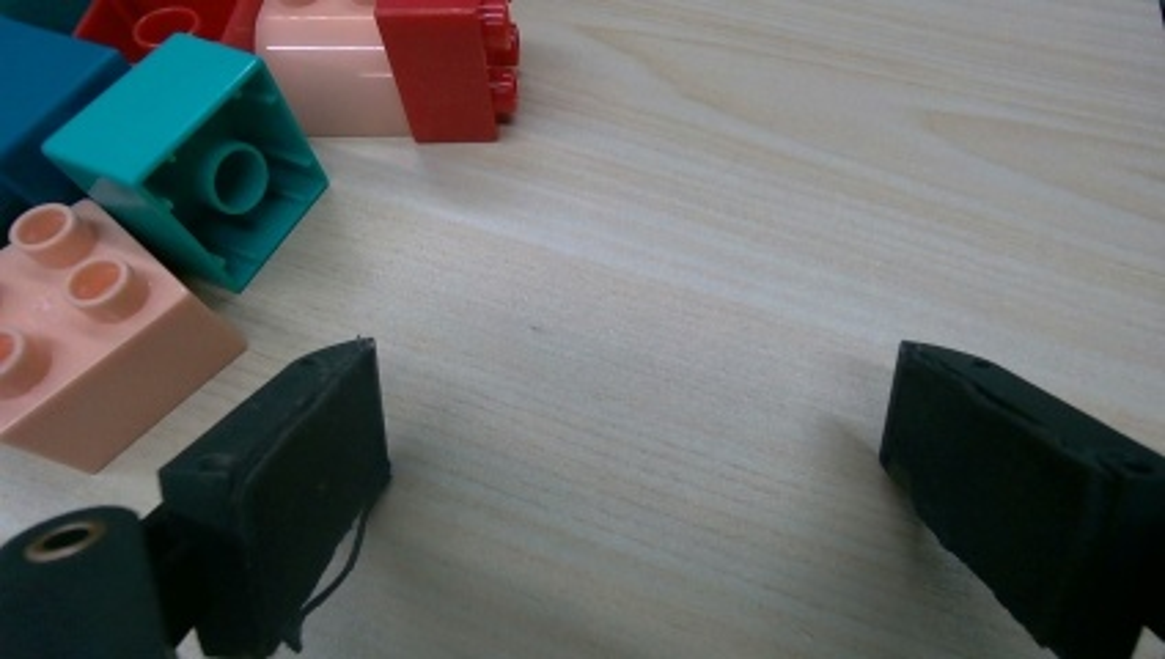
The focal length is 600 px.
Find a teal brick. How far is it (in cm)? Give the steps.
Location: (193, 157)
Edge pixels: (132, 229), (269, 68)
Size in pixels = sqrt((269 - 132)^2 + (229 - 68)^2) = 211 px
True size ≈ 3.7 cm
Depth = focal length * true size / size in pixels = 600 * 3.7 / 211 = 10.5 cm
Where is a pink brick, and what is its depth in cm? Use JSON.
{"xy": [83, 330], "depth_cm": 9.2}
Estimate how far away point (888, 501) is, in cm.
9.8
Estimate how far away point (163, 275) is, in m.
0.096
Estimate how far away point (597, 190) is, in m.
0.130
